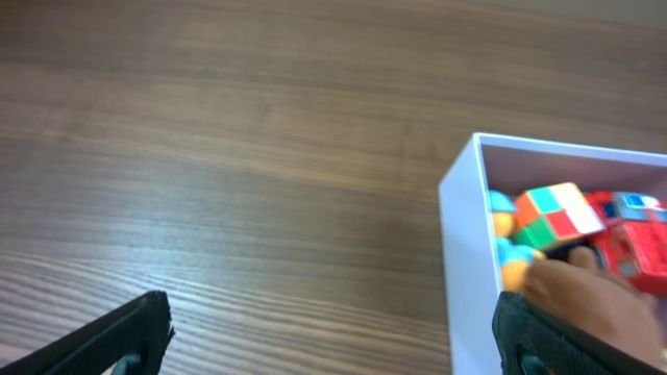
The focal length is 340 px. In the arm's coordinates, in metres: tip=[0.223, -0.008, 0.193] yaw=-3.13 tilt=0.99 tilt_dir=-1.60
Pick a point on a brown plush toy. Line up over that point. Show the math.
Brown plush toy: pixel (585, 295)
Going straight down, the gripper lands at: (315, 359)
Error right in the image ≈ 0.175 m
Error up in the image ≈ 0.034 m
Image right, in the arm's axes = (cos(yaw), sin(yaw)) = (cos(-3.13), sin(-3.13)) = (-1.000, -0.012)
Image up, in the arm's axes = (-sin(yaw), cos(yaw)) = (0.012, -1.000)
Move = error right × image right + error up × image up = 0.175 × (-1.000, -0.012) + 0.034 × (0.012, -1.000) = (-0.175, -0.036) m
Target = tip + move = (0.223, -0.008) + (-0.175, -0.036) = (0.048, -0.044) m
Length of the move = √((-0.175)² + (-0.036)²) = 0.179 m
Lined up already (within 0.02 m)? 0.179 ≥ 0.02, so no
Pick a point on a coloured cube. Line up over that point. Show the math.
Coloured cube: pixel (557, 217)
Going straight down, the gripper lands at: (315, 359)
Error right in the image ≈ 0.208 m
Error up in the image ≈ 0.112 m
Image right, in the arm's axes = (cos(yaw), sin(yaw)) = (cos(-3.13), sin(-3.13)) = (-1.000, -0.012)
Image up, in the arm's axes = (-sin(yaw), cos(yaw)) = (0.012, -1.000)
Move = error right × image right + error up × image up = 0.208 × (-1.000, -0.012) + 0.112 × (0.012, -1.000) = (-0.207, -0.114) m
Target = tip + move = (0.223, -0.008) + (-0.207, -0.114) = (0.016, -0.122) m
Length of the move = √((-0.207)² + (-0.114)²) = 0.236 m
Lined up already (within 0.02 m)? 0.236 ≥ 0.02, so no
